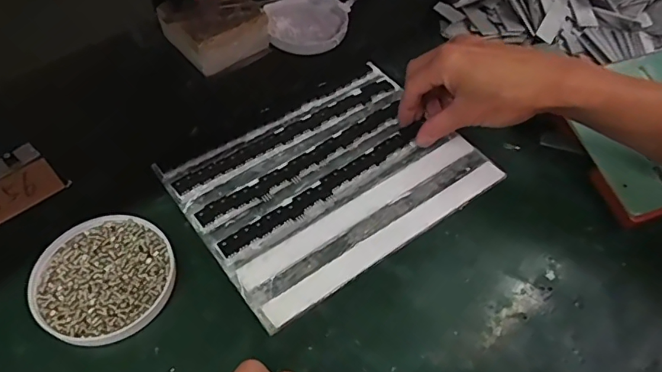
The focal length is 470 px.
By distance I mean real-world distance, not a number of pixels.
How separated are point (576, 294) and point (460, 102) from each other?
0.17 meters

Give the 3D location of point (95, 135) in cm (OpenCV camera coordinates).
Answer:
(-21.4, -4.6, 43.1)

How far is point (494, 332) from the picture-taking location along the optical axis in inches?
13.51

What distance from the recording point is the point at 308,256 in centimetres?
37.2

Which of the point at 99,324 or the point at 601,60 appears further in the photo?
the point at 601,60

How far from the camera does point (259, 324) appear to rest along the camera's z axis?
33.8 cm

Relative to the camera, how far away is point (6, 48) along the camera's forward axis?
5.402 ft

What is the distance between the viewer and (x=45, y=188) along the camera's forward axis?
1.347ft

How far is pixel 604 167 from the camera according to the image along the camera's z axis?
0.39 meters

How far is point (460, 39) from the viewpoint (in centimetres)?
37.9

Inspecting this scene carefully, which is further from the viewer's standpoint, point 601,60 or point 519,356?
point 601,60

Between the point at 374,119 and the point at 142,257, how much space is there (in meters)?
0.24

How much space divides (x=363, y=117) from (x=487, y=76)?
0.14 meters

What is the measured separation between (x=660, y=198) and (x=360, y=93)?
0.899 feet

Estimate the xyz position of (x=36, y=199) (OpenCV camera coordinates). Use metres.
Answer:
(-0.250, 0.011, 0.404)

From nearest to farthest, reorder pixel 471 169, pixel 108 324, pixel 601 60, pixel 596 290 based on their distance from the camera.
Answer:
pixel 108 324 < pixel 596 290 < pixel 471 169 < pixel 601 60

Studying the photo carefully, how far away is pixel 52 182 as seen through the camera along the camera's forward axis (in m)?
0.41

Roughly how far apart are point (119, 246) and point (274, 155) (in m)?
0.15

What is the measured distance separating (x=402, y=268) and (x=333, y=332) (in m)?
0.07

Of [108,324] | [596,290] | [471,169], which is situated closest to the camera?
[108,324]

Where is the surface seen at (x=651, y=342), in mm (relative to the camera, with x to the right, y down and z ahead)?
(228, 112, 338)

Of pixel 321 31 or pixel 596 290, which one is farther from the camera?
pixel 321 31

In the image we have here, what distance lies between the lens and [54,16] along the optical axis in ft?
6.17
